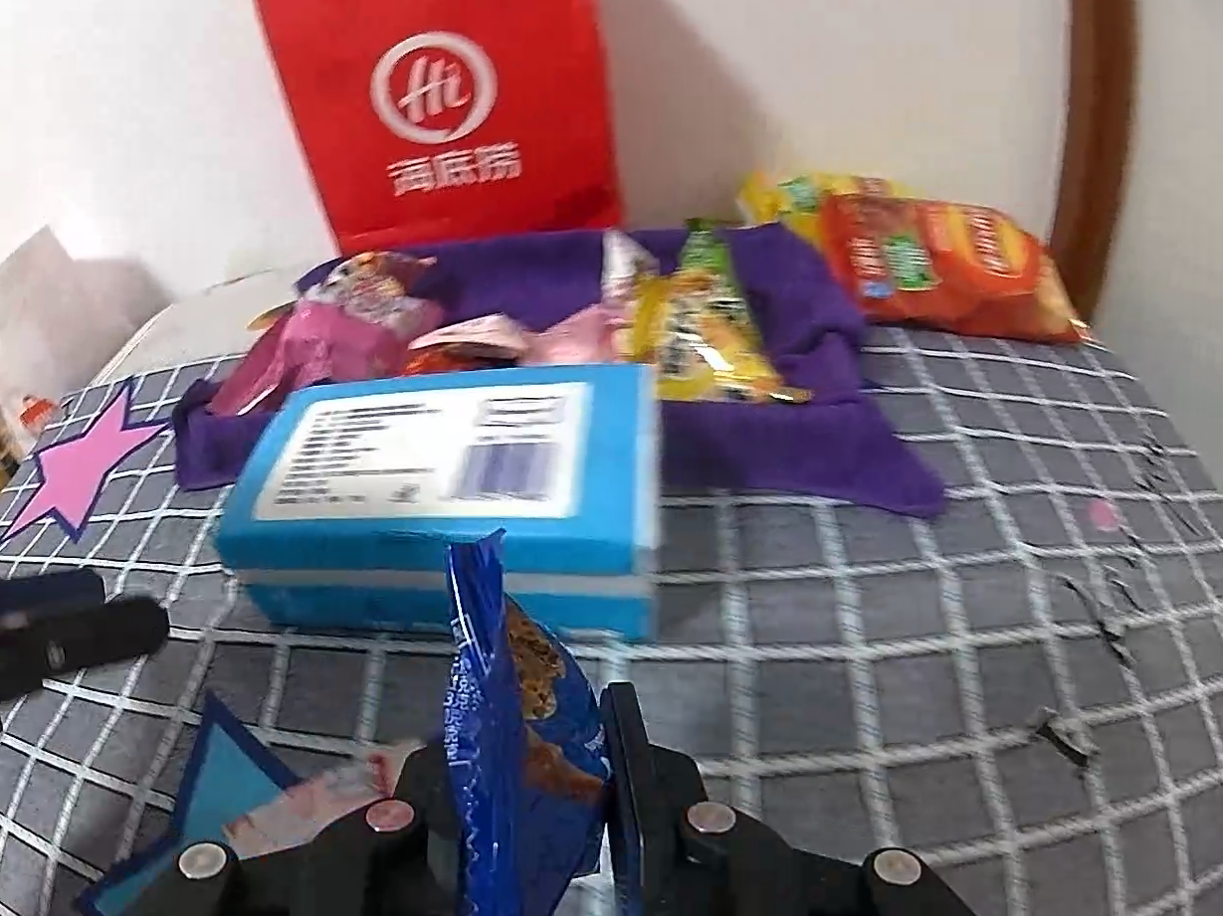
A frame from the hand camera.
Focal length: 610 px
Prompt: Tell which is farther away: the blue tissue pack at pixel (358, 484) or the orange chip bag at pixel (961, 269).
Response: the orange chip bag

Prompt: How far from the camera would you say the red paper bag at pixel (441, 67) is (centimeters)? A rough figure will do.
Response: 31 cm

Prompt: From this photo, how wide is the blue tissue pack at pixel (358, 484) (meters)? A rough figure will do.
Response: 0.10 m

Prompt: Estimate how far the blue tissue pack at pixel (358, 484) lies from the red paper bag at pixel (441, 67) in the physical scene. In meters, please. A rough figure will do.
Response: 0.32 m

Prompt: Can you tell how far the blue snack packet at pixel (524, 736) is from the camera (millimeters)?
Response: 88 mm

